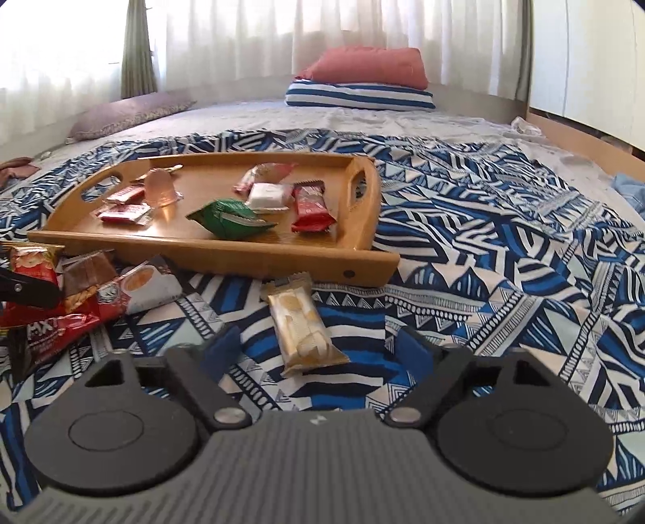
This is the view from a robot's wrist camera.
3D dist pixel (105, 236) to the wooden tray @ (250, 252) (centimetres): 13.7
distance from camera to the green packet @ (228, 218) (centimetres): 22.8
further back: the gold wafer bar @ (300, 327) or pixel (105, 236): pixel (105, 236)
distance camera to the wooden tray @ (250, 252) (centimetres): 19.8
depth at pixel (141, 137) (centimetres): 78.9
